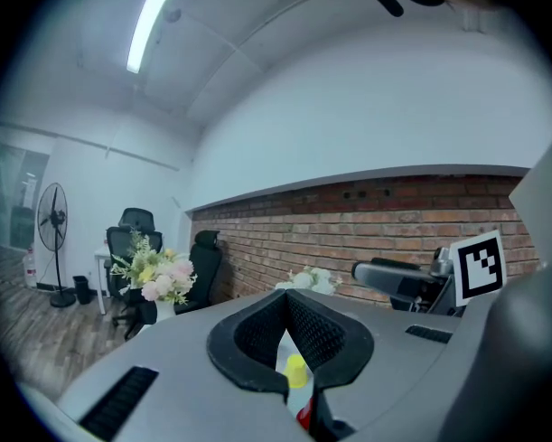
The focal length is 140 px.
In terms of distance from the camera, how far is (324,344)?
0.06 metres

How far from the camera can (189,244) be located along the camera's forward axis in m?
2.11

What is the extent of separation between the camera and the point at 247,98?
1.28 meters

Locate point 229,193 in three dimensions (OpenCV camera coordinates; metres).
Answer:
(-0.382, -0.225, 1.099)

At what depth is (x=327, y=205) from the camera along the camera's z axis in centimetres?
70.1

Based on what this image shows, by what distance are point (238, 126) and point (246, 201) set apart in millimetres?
813

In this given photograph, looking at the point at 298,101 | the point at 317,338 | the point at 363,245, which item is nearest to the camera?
the point at 317,338

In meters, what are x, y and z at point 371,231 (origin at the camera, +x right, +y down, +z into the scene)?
(0.432, 0.049, 0.539)

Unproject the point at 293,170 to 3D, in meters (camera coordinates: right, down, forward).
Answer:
(0.090, -0.272, 0.704)

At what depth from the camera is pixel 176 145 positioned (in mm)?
1987

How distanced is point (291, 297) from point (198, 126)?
10.774ft

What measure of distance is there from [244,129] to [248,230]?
944 mm

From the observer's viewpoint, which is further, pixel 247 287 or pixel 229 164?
pixel 229 164

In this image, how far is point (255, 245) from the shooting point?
1020 mm

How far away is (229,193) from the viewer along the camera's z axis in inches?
43.71

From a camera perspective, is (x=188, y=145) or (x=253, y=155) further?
(x=188, y=145)

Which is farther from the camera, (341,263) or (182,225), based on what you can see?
(182,225)

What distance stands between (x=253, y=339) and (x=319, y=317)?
1.67 inches

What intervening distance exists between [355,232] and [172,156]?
9.298 ft

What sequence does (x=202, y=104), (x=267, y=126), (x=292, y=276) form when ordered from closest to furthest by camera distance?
1. (x=292, y=276)
2. (x=267, y=126)
3. (x=202, y=104)

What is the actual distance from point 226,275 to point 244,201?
2.373 feet

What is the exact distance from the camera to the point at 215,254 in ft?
3.59

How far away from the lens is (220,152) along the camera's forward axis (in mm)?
1406
